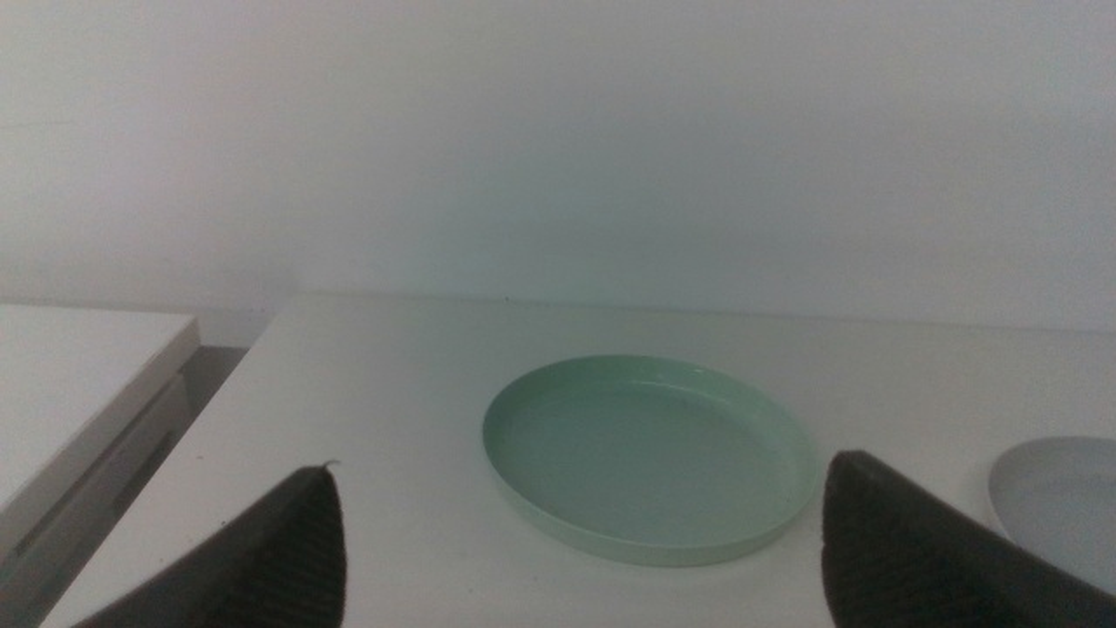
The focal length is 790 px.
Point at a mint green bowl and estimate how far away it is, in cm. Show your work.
Location: (649, 457)
Endpoints: (490, 461), (818, 461)
Apparent size = 818 - 490 = 328 px
Actual size ~ 18.9 cm
Distance from the camera = focal length * actual size / apparent size = 790 * 18.9 / 328 = 45.5 cm
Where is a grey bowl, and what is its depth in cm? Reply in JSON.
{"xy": [1055, 498], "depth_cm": 44.6}
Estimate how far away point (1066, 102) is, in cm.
58.8
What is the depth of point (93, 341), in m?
0.563
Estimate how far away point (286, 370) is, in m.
0.539
